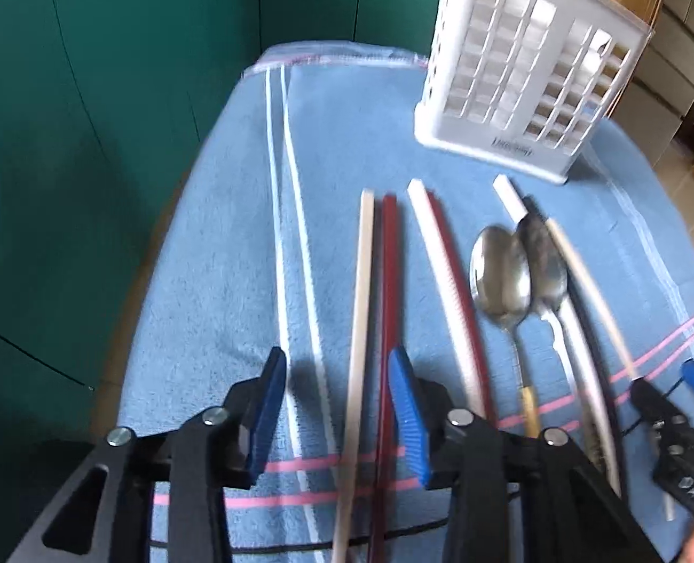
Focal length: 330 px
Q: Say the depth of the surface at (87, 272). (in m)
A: 0.454 meters
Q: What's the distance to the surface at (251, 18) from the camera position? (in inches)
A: 38.0 inches
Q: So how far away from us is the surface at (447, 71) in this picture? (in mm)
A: 174 millimeters
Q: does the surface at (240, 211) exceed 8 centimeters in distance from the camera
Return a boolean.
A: True
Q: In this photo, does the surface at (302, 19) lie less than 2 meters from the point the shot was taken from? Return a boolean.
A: True
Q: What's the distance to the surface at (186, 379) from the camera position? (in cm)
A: 12.5 centimeters
